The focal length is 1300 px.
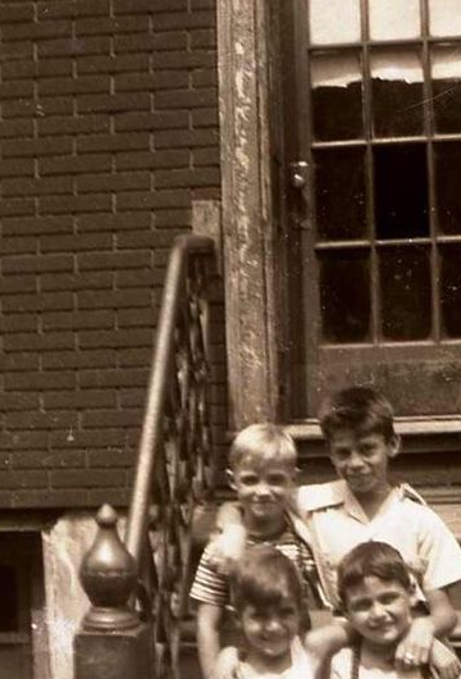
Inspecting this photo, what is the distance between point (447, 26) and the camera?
16.3 feet

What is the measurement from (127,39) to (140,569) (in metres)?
2.28

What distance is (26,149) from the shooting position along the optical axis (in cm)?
504

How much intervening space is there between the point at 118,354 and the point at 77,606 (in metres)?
0.97

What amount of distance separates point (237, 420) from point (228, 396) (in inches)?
4.1

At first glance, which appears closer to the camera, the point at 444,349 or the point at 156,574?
the point at 156,574

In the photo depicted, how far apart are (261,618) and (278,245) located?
2131 millimetres

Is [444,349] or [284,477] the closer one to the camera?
[284,477]

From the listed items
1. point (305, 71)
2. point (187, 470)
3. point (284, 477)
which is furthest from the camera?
point (305, 71)

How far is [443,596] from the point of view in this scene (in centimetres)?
325

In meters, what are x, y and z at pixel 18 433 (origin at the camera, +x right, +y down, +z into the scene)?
(-0.81, 0.36, 5.02)

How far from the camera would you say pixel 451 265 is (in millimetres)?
4907

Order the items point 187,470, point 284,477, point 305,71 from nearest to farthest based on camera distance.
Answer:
1. point 284,477
2. point 187,470
3. point 305,71

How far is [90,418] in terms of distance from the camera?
4.96m

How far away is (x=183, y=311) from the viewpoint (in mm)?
4426

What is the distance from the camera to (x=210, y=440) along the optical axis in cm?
466

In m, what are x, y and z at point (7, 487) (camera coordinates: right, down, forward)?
(-0.85, 0.57, 5.01)

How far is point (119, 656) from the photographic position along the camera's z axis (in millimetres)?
3136

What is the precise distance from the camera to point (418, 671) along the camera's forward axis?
3048 millimetres

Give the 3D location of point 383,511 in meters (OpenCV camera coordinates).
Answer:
(0.40, 0.45, 3.39)

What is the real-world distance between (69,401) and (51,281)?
0.47 meters

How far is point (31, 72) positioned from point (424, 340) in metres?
1.81
